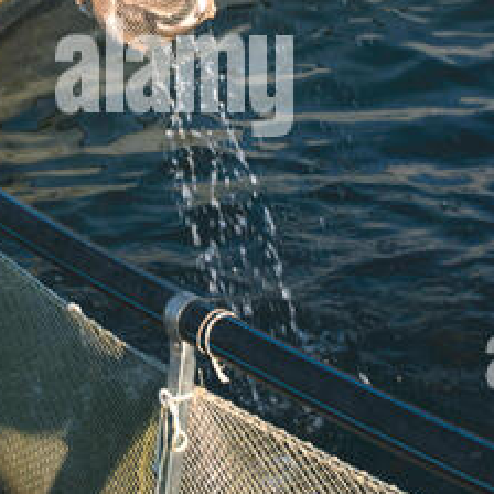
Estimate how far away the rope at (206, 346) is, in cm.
229.9
